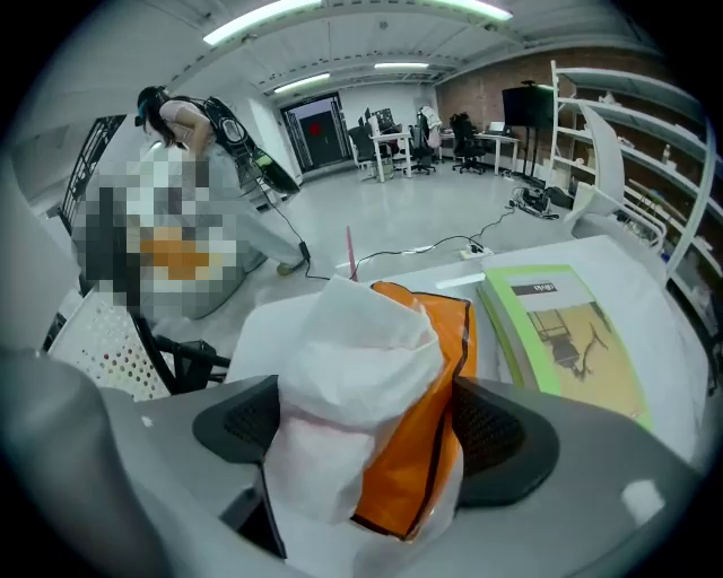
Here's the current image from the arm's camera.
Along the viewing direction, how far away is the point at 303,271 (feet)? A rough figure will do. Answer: about 4 ft
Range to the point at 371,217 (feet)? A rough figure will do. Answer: about 5 ft
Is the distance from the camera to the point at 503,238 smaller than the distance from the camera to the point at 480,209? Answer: yes
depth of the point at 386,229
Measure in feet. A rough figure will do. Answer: about 4 ft
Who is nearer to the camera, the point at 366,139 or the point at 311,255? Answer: the point at 311,255
